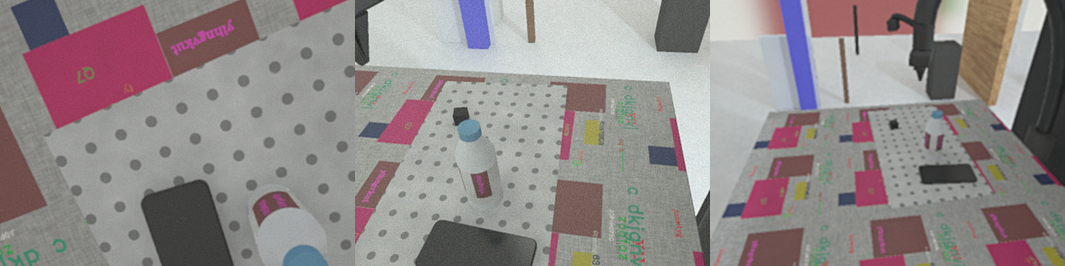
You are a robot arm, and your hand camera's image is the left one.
what is distance between the point at (140,212) and the bottle seen at (289,238)
In inches, please. Roughly is fine. Digits only.
Answer:
7
Can you see whether the phone seen at (193,245) or the bottle seen at (289,238) is farther from the camera?
Answer:
phone
From this vantage point, how far off is the point at (148,16) (inches)? Roughly is fine. Digits only.
Answer:
15
Tell me the distance from the camera to the point at (161,110). In inches, please. Roughly is fine. Digits only.
Answer:
15
Does the point at (342,252) sit beyond the 20 inches mark from the camera? Return a boolean.
Answer:
False
